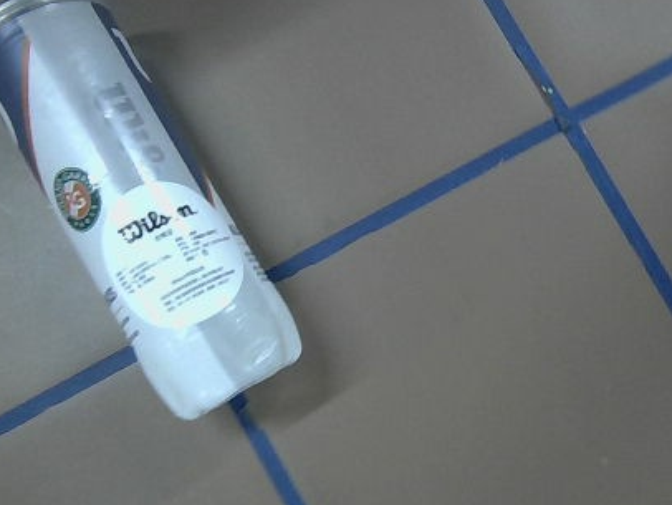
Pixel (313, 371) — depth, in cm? 42.1 centimeters
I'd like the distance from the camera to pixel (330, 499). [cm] 41.2 centimeters
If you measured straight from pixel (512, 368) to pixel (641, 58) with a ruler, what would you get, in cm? 19.3 centimeters
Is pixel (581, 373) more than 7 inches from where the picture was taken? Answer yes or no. Yes
